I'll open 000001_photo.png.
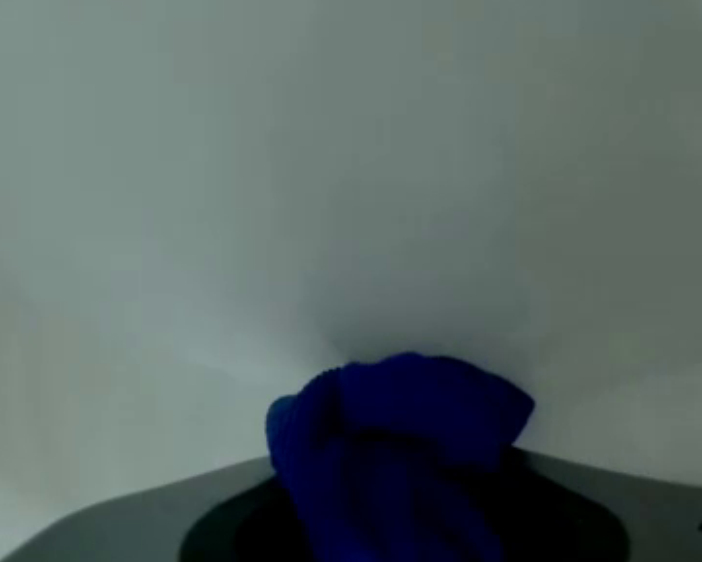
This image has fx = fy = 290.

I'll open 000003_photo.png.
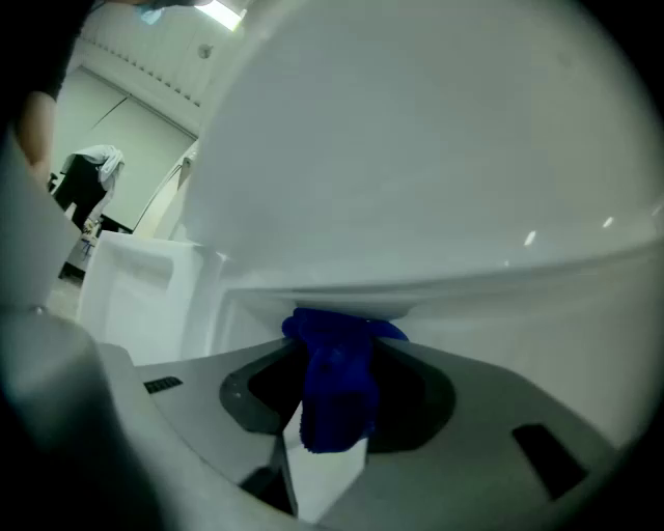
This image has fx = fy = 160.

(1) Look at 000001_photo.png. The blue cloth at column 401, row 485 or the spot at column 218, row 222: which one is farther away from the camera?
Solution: the spot at column 218, row 222
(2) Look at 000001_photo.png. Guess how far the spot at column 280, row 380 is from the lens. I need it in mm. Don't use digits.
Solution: one hundred six millimetres
